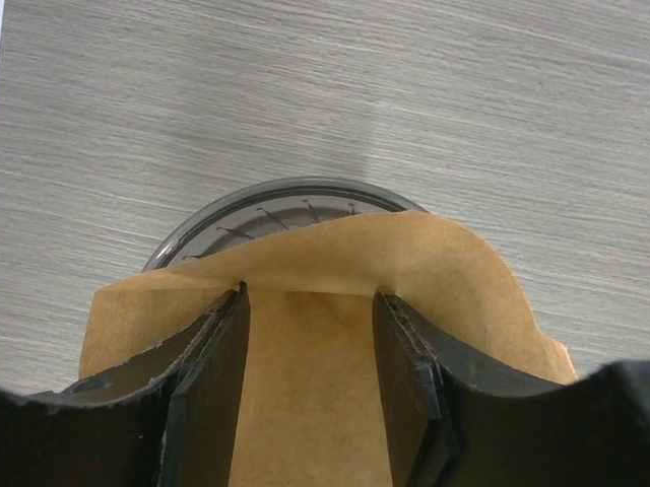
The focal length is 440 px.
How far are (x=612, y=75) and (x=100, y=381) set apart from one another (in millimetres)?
374

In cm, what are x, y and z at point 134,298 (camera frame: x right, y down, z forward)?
(-5.3, 1.5, 12.1)

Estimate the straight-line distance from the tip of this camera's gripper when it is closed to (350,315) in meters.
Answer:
0.02

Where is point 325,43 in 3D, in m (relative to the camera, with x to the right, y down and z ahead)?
(0.000, -0.140, 0.306)

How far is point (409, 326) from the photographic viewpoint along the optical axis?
0.10 metres

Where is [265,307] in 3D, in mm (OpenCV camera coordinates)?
(-21, 22, 152)

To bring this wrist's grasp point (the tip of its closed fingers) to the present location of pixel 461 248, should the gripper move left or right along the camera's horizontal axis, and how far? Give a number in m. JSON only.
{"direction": "right", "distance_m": 0.043}

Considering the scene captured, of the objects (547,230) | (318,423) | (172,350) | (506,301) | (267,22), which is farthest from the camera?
(547,230)

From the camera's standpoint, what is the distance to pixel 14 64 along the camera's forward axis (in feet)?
0.99

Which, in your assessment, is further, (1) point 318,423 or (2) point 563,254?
(2) point 563,254

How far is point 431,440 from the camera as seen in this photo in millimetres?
76

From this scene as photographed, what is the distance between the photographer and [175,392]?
0.07 m

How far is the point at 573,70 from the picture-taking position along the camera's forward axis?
1.028ft

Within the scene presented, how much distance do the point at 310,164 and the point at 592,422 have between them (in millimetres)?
290

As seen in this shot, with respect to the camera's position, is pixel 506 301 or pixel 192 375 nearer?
pixel 192 375

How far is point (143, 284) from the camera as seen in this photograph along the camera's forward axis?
0.12 meters

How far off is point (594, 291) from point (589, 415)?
0.35 meters

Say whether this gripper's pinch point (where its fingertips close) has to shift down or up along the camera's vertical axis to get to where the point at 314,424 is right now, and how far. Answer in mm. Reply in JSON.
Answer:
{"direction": "down", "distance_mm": 45}

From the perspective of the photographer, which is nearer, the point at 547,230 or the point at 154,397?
the point at 154,397

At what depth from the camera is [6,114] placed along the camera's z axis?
0.30 metres

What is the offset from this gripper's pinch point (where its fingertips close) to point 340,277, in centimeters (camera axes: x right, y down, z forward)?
(0.9, -0.8, -1.3)

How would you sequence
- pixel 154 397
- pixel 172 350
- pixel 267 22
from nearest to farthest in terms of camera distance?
pixel 154 397 → pixel 172 350 → pixel 267 22

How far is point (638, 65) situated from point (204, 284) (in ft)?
1.15

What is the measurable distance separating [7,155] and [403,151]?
0.28m

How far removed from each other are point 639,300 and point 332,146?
26.5cm

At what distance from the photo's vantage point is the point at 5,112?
305mm

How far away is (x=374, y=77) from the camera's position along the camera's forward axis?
310 millimetres
